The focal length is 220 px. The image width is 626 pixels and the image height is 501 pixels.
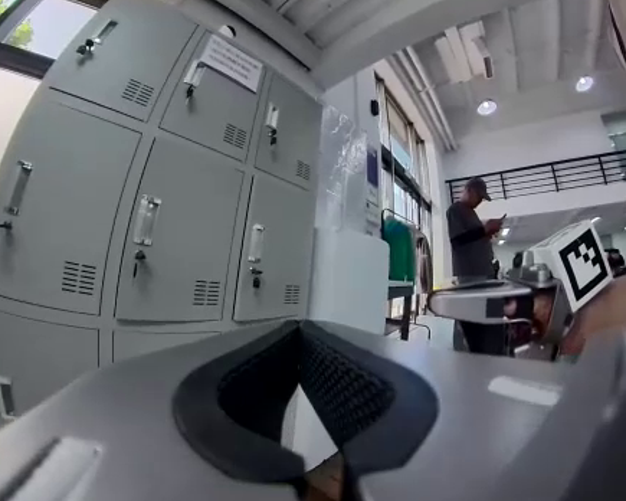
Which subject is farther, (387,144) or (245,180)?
(387,144)

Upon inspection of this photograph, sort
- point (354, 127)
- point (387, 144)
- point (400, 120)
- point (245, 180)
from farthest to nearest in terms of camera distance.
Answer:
1. point (400, 120)
2. point (387, 144)
3. point (354, 127)
4. point (245, 180)

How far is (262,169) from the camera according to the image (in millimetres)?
642

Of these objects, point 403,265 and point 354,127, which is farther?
point 403,265

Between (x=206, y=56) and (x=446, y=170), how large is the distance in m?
7.428

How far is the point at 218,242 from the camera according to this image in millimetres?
539

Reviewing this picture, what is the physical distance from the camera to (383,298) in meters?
1.118

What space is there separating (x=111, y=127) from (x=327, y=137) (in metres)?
0.894

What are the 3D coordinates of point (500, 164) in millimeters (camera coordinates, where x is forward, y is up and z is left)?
(4811, 2225, -5368)

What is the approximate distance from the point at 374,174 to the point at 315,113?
1.628 metres

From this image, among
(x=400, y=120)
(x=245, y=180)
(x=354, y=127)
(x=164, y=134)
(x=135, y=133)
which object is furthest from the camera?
(x=400, y=120)

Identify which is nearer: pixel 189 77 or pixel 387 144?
pixel 189 77

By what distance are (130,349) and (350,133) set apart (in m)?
1.332

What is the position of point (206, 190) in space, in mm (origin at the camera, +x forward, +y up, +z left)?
(510, 150, 277)

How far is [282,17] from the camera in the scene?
1.119 m

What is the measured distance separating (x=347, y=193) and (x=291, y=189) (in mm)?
465

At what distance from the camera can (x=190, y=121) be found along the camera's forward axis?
46.4 cm

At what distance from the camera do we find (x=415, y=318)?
12.150 feet

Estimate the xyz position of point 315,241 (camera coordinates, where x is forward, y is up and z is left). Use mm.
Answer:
(855, 36, -11)

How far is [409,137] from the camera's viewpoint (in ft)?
15.876

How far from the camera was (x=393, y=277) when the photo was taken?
223.1 cm

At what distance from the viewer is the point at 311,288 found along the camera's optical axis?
843 mm

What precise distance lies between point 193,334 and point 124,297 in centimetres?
18.9
